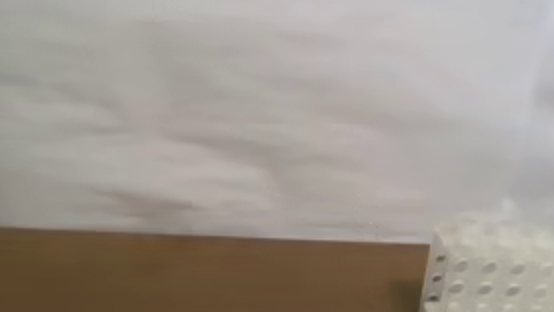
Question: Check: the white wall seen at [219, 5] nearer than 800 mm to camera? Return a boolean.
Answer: true

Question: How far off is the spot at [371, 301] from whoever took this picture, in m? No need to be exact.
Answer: 0.59 m

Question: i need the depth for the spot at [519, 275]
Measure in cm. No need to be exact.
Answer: 50 cm

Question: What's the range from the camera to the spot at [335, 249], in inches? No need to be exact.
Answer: 27 in

